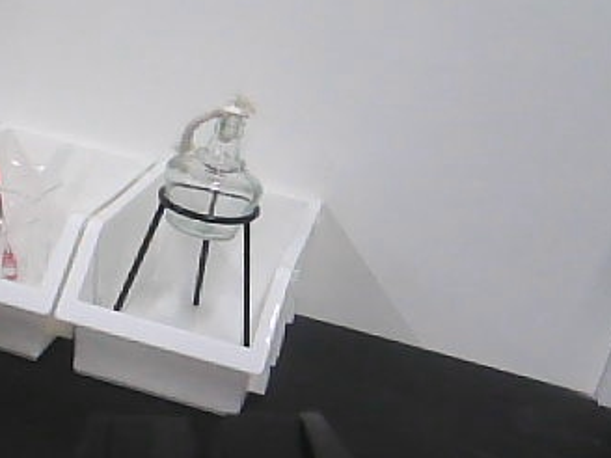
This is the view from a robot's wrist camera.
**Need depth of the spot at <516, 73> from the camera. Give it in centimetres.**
Approximately 77.6 cm.

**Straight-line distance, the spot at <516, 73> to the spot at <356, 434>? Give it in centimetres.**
31.9 cm or so.

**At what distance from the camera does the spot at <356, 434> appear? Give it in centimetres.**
Its depth is about 69.6 cm.

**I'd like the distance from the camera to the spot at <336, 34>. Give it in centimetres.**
Its depth is about 78.7 cm.

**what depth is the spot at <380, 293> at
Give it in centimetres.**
It's about 85.2 cm away.

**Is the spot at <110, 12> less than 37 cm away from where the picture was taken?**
No

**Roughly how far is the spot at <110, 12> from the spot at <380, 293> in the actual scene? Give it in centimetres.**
Estimated: 35.1 cm.

